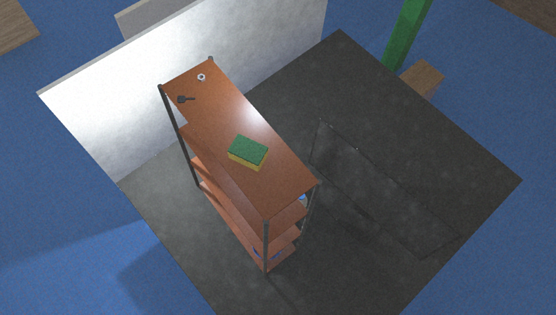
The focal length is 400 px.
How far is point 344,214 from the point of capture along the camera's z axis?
1701 mm

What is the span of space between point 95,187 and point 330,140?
1.767 m

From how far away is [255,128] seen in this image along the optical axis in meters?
1.049

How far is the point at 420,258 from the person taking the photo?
5.044ft

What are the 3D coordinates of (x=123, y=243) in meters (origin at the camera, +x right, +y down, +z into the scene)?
(-0.925, 0.516, 2.401)

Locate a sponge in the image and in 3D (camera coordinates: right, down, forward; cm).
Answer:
[248,152], at (-7.2, -1.2, 97.3)

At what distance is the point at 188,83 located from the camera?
43.47 inches

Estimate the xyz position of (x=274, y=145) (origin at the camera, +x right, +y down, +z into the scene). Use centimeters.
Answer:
(-0.9, -3.1, 103.0)

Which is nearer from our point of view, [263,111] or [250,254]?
[250,254]

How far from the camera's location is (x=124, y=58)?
1.434m

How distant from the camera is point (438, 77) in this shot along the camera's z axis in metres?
2.640

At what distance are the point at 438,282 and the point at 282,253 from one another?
1.239m

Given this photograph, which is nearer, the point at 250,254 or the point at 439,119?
the point at 250,254

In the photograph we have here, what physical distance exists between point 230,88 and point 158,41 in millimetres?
554

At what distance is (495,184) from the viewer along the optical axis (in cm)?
179.7

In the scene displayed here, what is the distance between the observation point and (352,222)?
1.686 m

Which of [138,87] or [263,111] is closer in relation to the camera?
[138,87]

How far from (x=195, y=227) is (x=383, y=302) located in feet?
2.663
